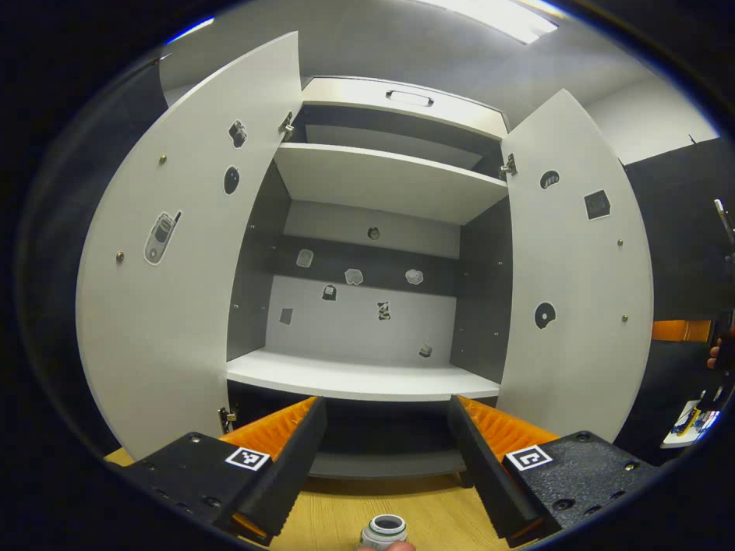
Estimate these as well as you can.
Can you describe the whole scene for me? A white and dark grey cabinet stands with both doors wide open, showing mostly empty shelves and sticker-like pictures on its back panel and doors. Two black and orange gripper fingers reach in from the bottom of the view, above a wood-patterned surface. A bright ceiling light shines overhead, and the wide lens curves everything with dark edges around it.
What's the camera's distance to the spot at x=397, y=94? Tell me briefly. Depth: 45 cm.
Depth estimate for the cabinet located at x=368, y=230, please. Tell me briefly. Approximately 63 cm.
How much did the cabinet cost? I can't tell what the cabinet cost from a photo.
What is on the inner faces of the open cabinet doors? Several dark and grey sticker-like pictures are on the inner faces of the doors, along with small round metal studs.
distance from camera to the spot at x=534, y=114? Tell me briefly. 31 cm from the camera.
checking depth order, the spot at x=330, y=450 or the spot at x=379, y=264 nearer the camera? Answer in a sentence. Pretty sure it's the spot at x=330, y=450.
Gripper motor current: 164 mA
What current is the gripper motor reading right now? The gripper motor current reads 164 mA.
